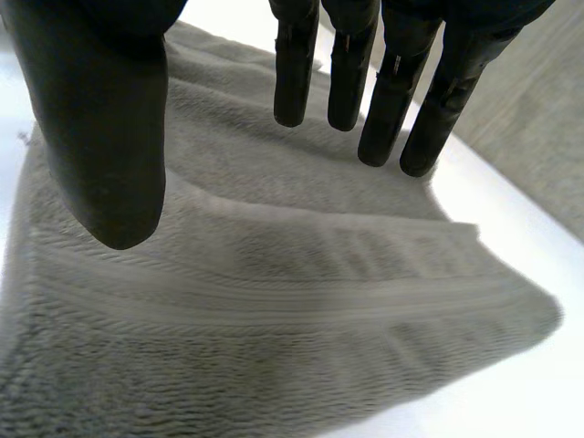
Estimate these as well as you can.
(1) Tell me how far into the scene the spot at pixel [487, 145] sits, measured from the camera. Roughly is fine. Tell me briefly.
Solution: Depth: 65cm.
(2) what is distance of the spot at pixel [484, 128] to the camera
Roughly is fine. Answer in a sentence.
Solution: I'd estimate 65cm.
(3) Of the two, the spot at pixel [506, 105] and the spot at pixel [530, 422], which is closest to the camera? Tell me briefly.
Solution: Closer: the spot at pixel [530, 422]
